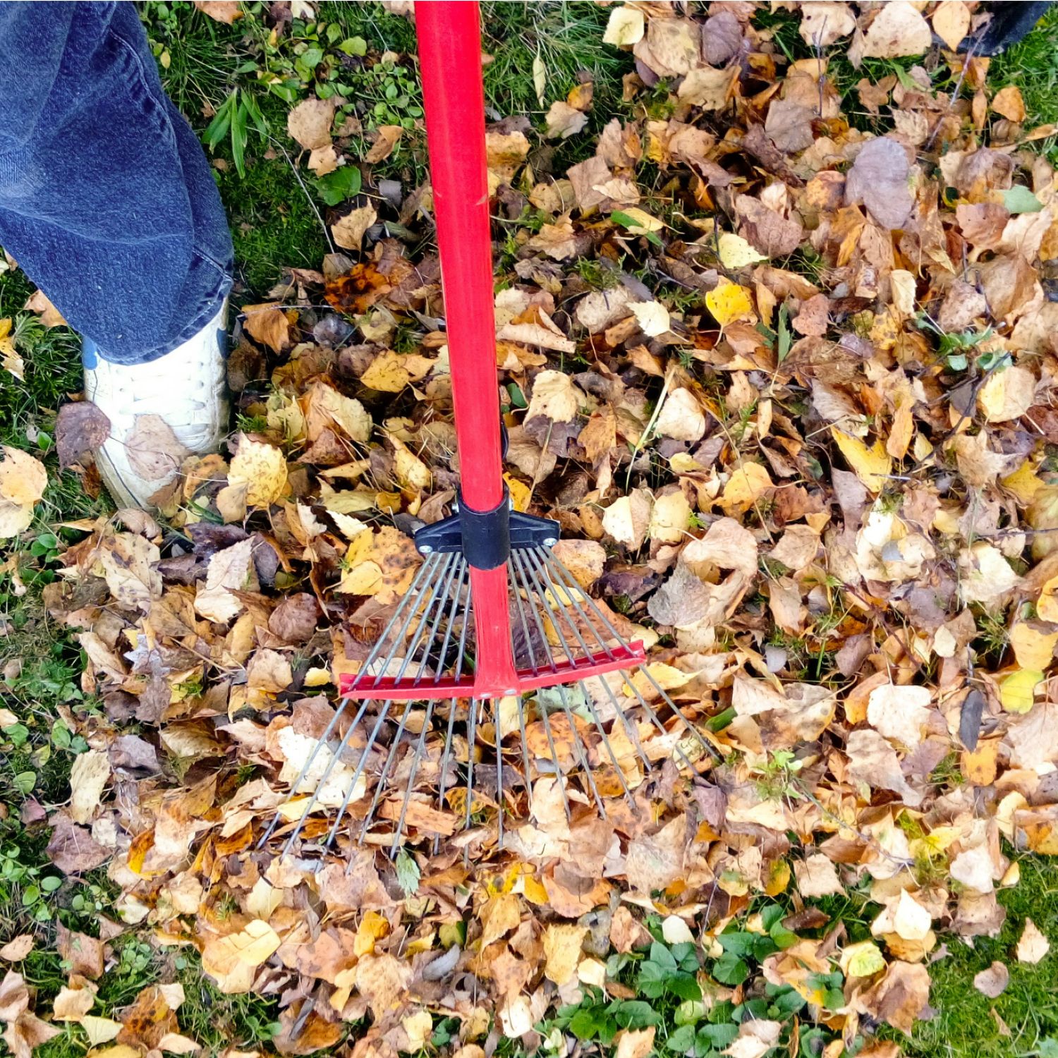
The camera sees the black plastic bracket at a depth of 96.3 cm.
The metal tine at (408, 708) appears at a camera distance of 108.1 cm.
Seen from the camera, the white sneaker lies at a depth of 115.6 cm.
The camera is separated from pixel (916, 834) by 114.3 cm.
